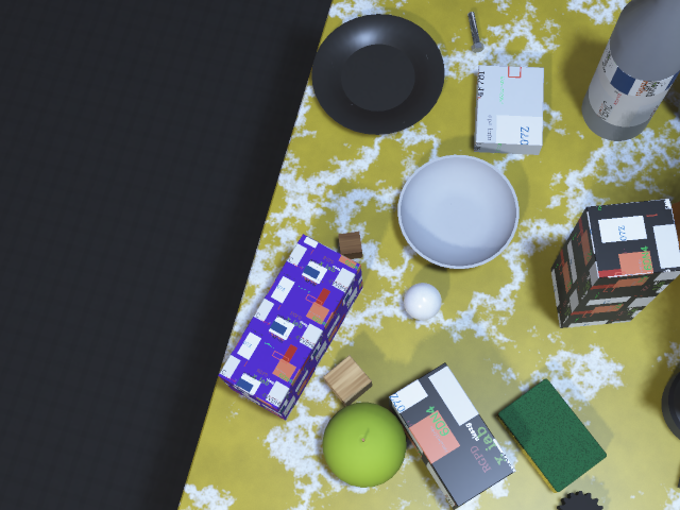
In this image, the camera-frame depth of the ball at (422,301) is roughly 1.055 metres.
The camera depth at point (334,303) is 1.005 metres.
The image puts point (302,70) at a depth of 2.005 metres.
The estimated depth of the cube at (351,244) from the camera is 1.092 metres.
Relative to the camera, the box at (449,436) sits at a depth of 0.982 metres.
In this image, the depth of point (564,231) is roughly 1.110 metres.
